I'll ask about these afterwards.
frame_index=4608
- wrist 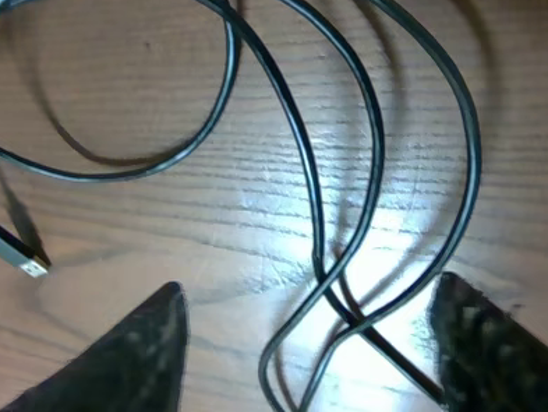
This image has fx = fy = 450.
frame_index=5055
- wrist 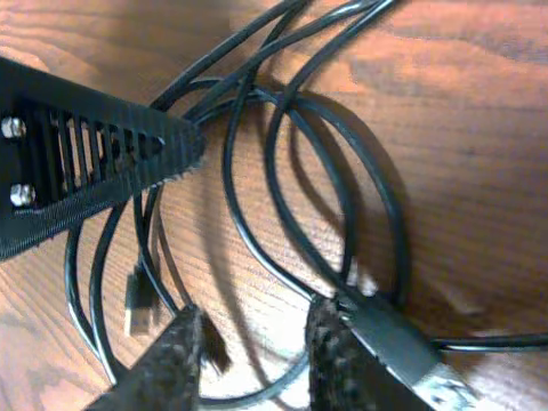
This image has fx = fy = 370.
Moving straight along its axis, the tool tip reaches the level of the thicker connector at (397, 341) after 1.7 cm.
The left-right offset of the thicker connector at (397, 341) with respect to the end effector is 4.9 cm to the right.
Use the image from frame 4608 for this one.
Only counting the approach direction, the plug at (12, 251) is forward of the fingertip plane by 13.7 cm.
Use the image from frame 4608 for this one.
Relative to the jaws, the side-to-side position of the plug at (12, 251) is 16.3 cm to the left.
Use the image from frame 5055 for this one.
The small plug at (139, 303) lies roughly 11.5 cm from the fingertips.
